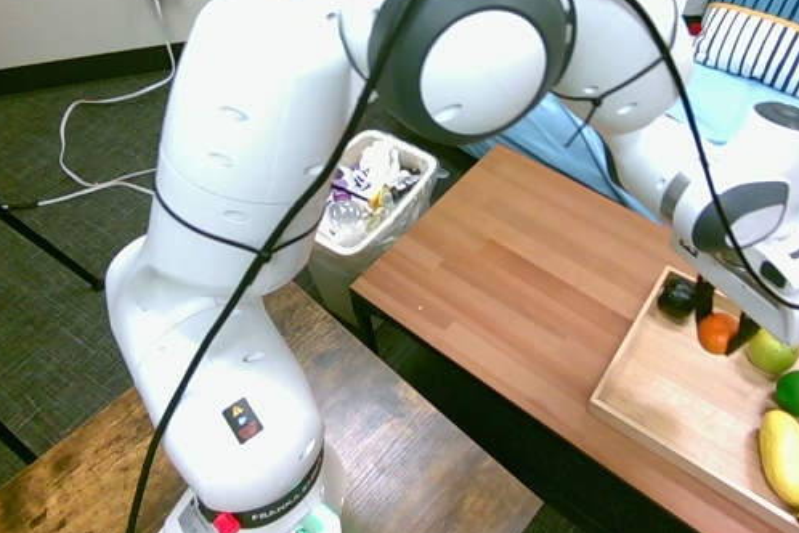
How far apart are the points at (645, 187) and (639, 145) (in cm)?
4.5
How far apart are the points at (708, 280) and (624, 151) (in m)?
0.25
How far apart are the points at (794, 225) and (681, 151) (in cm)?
15.9
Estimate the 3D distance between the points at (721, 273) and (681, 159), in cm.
21.3
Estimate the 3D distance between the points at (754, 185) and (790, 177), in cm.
5.5
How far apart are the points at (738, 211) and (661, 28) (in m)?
0.23
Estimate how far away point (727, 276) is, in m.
0.76
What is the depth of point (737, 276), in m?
0.74
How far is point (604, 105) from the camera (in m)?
0.46
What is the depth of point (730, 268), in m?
0.75
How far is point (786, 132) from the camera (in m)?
0.60
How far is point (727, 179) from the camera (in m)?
0.60
